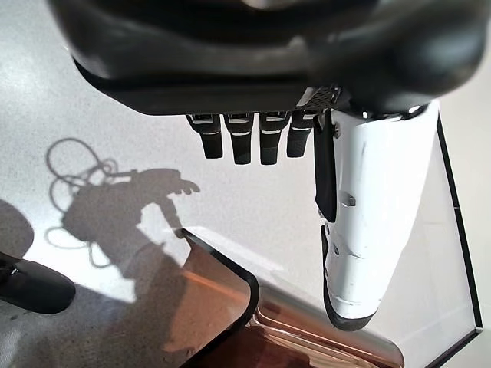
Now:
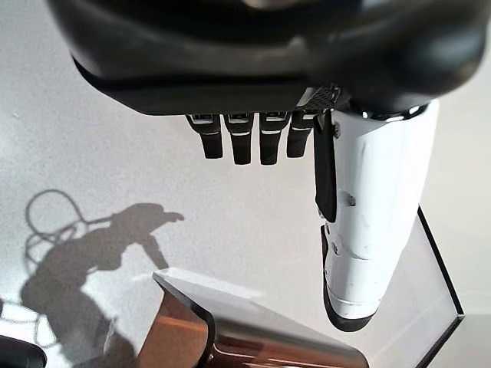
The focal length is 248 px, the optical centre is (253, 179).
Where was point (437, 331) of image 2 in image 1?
[452, 338]
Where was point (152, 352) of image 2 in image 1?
[173, 302]
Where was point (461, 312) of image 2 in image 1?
[480, 325]
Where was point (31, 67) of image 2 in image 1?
hidden
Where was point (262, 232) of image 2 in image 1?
[292, 208]
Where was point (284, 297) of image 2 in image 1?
[304, 276]
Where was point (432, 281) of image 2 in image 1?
[456, 289]
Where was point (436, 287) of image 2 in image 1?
[460, 295]
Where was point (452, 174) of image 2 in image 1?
out of view
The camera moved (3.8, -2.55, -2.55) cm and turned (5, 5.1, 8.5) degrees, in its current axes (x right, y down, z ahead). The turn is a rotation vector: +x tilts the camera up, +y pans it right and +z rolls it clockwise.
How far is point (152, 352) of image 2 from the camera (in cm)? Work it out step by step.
Same point in image 1: (173, 302)
Lens distortion: small
With the camera's turn undone = (173, 302) rotated by (-5, -5.1, -8.5) degrees = (166, 348)
Disparity in x = 166 - 152 = 14 px
Pixels from centre = 166 - 253 = -87 px
Depth = (focal length * move right - pixels from centre * move ahead) / disparity = (248 * 3.8 - (-87) * (-2.55)) / 14 = (942.4 - 221.85) / 14 = 720.55 / 14 = 51.5 cm
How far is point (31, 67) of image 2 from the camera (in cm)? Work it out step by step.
Same point in image 1: hidden, so can't triangulate
Depth: about 58.9 cm
